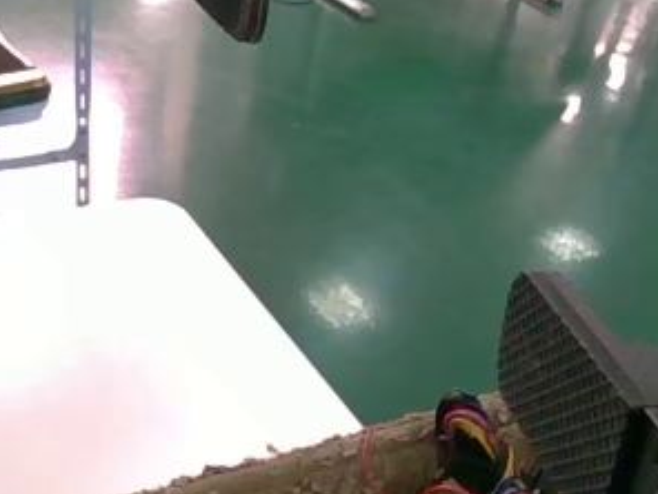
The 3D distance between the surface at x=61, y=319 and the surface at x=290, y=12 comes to 307 cm.
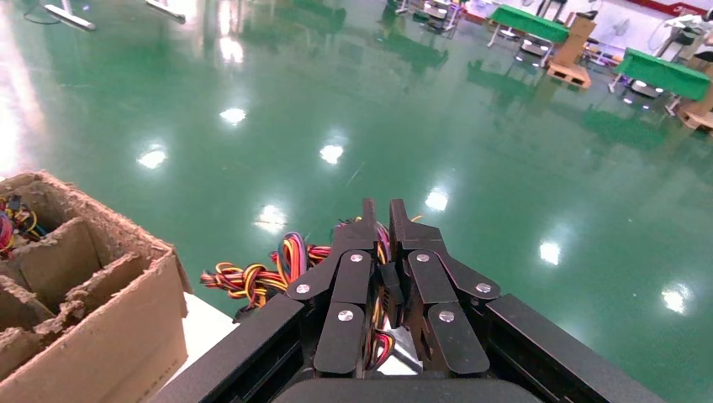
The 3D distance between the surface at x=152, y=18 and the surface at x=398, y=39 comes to 311 cm.
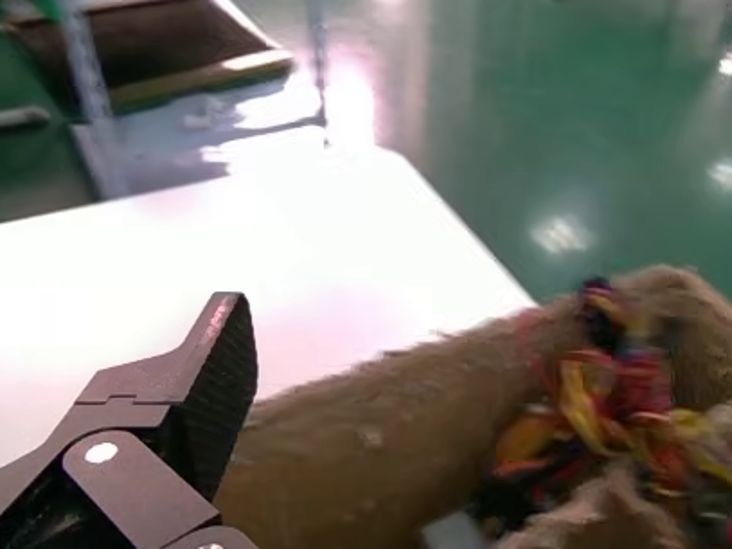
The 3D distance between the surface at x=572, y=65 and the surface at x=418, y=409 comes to 286 cm.
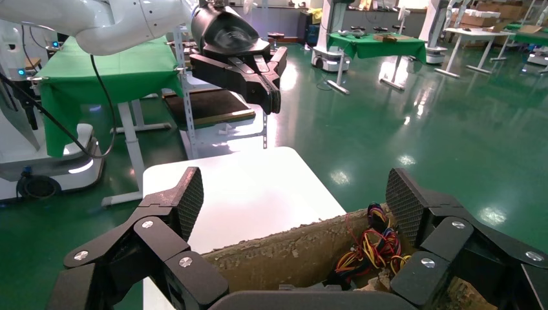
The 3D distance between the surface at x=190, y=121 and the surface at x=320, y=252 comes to 130 cm.
